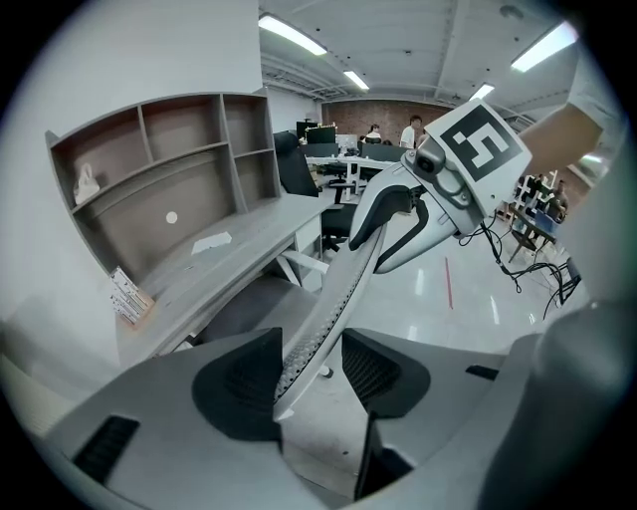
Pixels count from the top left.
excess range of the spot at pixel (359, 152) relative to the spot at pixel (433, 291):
130.9 centimeters
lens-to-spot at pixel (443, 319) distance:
88.4 centimeters
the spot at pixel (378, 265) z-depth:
15.1 centimeters
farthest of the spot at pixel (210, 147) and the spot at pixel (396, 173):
the spot at pixel (210, 147)
